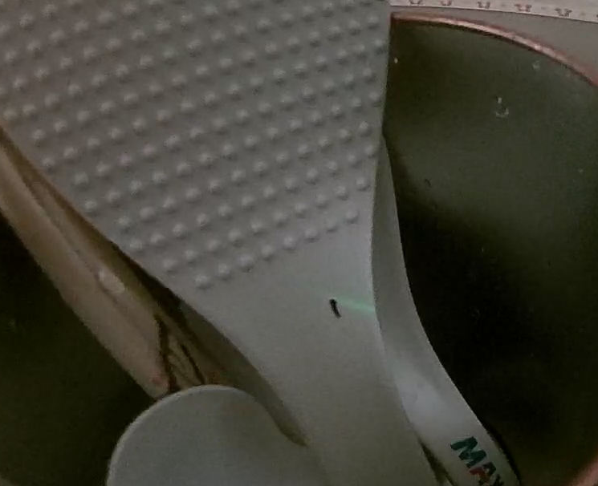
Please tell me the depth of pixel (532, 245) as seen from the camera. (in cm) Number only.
10.2
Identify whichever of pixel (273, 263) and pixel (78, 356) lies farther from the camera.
pixel (78, 356)
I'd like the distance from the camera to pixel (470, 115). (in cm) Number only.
10.1
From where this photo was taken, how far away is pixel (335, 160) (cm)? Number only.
6.5
